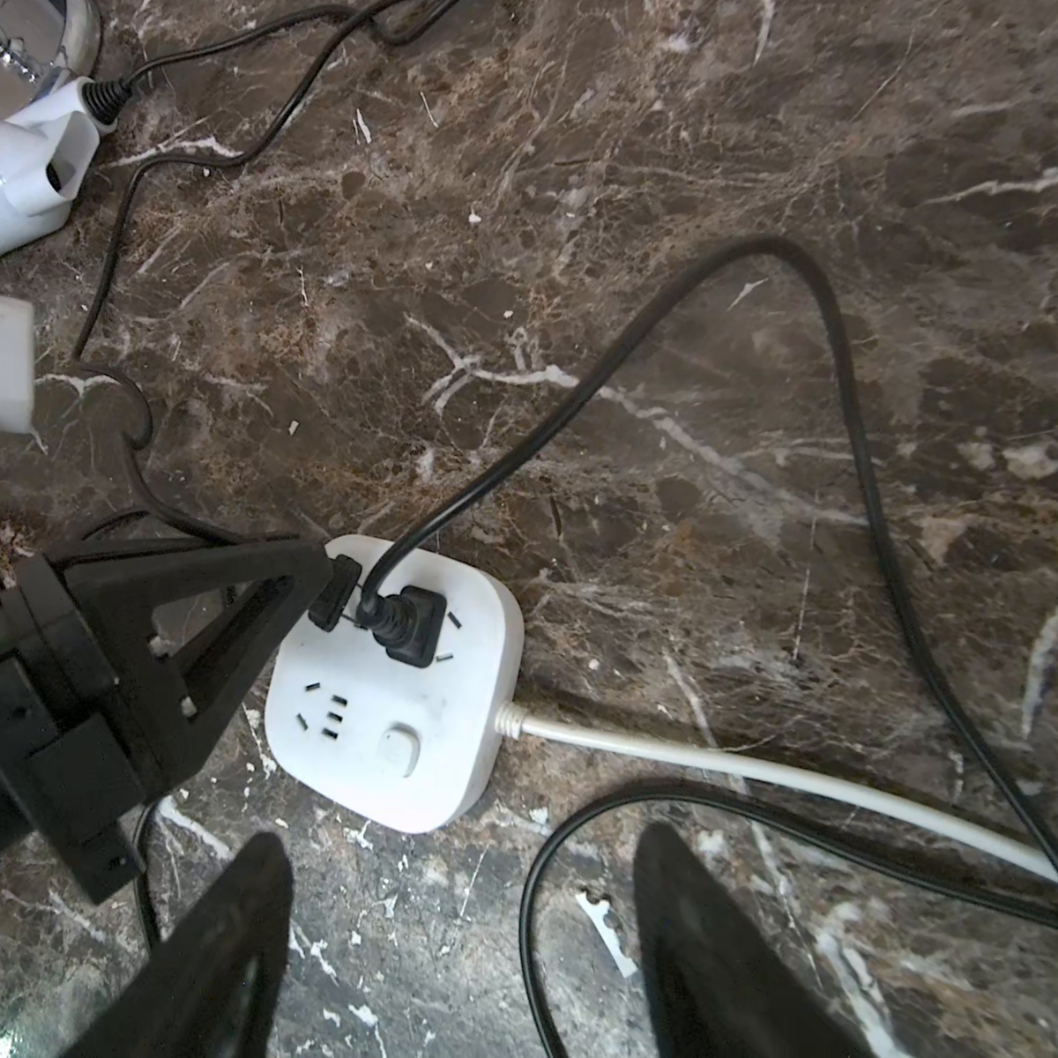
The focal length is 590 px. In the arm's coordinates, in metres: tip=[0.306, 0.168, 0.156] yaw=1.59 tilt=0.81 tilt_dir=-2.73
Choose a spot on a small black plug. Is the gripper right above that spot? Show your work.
Small black plug: at (326, 605)
Where the gripper would land: (601, 773)
Offset right in the picture: about -0.090 m
Offset up in the picture: about 0.056 m
Picture right, in the arm's axes = (cos(yaw), sin(yaw)) = (cos(1.59), sin(1.59)) = (-0.019, 1.000)
Picture up, in the arm's axes = (-sin(yaw), cos(yaw)) = (-1.000, -0.019)
Move = offset right * picture right + offset up * picture up = -0.090 * (-0.019, 1.000) + 0.056 * (-1.000, -0.019) = (-0.054, -0.091) m
Goal = tip + move = (0.306, 0.168) + (-0.054, -0.091) = (0.252, 0.077) m
Distance to move = sqrt((-0.054)^2 + (-0.091)^2) = 0.106 m
Lined up (within 0.02 m)? 0.106 >= 0.02, so no
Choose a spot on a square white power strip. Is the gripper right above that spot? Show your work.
Square white power strip: at (391, 733)
Where the gripper would land: (601, 773)
Offset right in the picture: about -0.073 m
Offset up in the picture: about 0.012 m
Picture right, in the arm's axes = (cos(yaw), sin(yaw)) = (cos(1.59), sin(1.59)) = (-0.019, 1.000)
Picture up, in the arm's axes = (-sin(yaw), cos(yaw)) = (-1.000, -0.019)
Move = offset right * picture right + offset up * picture up = -0.073 * (-0.019, 1.000) + 0.012 * (-1.000, -0.019) = (-0.011, -0.073) m
Goal = tip + move = (0.306, 0.168) + (-0.011, -0.073) = (0.295, 0.095) m
Distance to move = sqrt((-0.011)^2 + (-0.073)^2) = 0.074 m
Lined up (within 0.02 m)? 0.074 >= 0.02, so no
